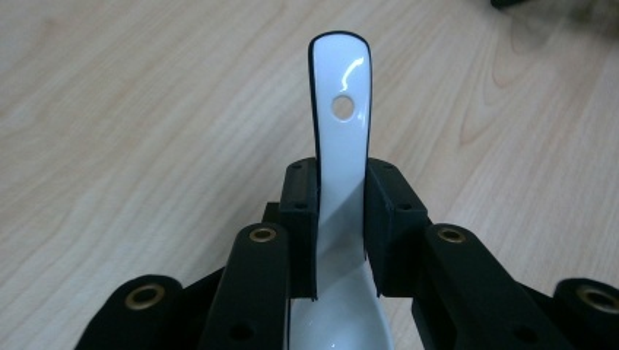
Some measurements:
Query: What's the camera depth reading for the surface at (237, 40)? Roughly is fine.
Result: It's 18 cm away.
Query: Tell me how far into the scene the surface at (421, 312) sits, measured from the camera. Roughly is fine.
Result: Looks like 8 cm.
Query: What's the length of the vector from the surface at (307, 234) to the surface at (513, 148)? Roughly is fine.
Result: About 14 cm, straight-line.
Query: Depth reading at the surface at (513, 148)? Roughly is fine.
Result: Its depth is about 16 cm.
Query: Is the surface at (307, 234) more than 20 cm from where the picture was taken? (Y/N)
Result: N
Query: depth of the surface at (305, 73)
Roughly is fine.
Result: Its depth is about 17 cm.
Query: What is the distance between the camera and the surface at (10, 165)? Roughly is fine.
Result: Roughly 15 cm.
